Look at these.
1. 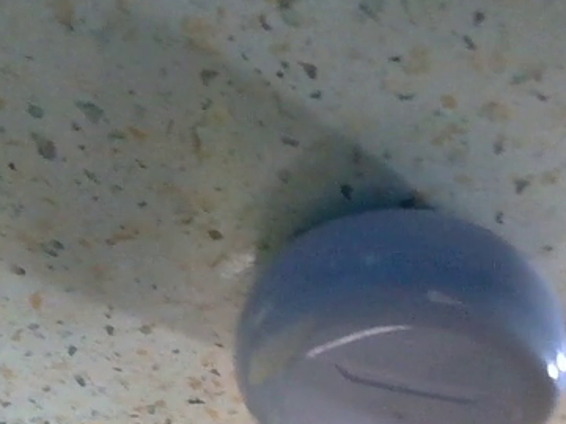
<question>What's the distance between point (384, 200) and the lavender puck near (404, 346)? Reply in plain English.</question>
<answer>approx 0.022 m</answer>
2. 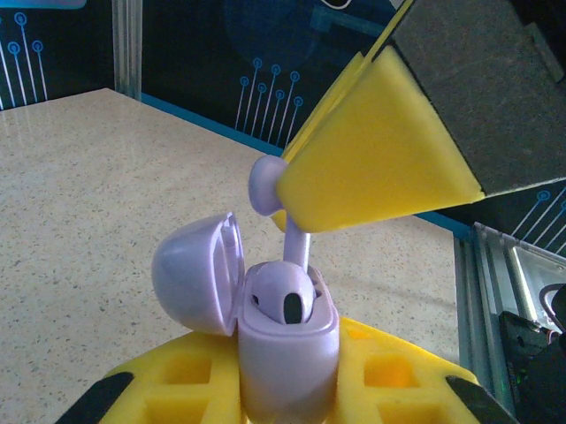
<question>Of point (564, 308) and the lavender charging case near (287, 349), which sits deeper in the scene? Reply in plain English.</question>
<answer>The farther one is point (564, 308).</answer>
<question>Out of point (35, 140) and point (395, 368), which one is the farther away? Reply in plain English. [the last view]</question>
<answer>Point (35, 140) is the farther one.</answer>
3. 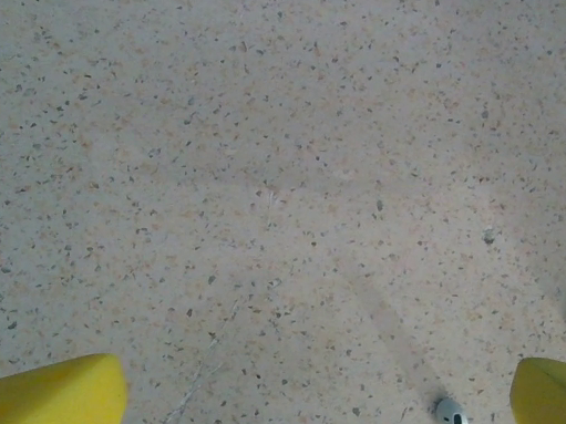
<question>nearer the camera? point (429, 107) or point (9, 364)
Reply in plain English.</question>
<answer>Point (9, 364) is closer.</answer>
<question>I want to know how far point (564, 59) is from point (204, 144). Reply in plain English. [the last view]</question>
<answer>My estimate is 0.223 m.</answer>
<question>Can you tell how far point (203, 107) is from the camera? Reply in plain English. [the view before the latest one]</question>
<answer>It's 0.696 m away.</answer>
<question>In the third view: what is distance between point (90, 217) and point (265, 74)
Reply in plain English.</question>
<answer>I get 0.116 m.</answer>
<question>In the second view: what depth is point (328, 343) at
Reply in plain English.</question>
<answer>Around 0.062 m.</answer>
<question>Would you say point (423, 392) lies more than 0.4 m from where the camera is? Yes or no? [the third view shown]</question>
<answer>No</answer>
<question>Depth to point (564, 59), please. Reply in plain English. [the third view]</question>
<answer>Approximately 0.254 m.</answer>
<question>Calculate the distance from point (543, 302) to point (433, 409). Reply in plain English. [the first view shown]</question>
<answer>Estimated: 0.022 m.</answer>
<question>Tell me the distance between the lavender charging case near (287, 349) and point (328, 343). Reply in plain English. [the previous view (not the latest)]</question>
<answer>It's about 0.008 m.</answer>
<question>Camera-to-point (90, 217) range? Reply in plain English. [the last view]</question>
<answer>About 0.216 m from the camera.</answer>
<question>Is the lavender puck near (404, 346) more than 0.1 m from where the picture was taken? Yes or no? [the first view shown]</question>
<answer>No</answer>
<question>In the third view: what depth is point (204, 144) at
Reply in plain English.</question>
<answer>Estimated at 0.227 m.</answer>
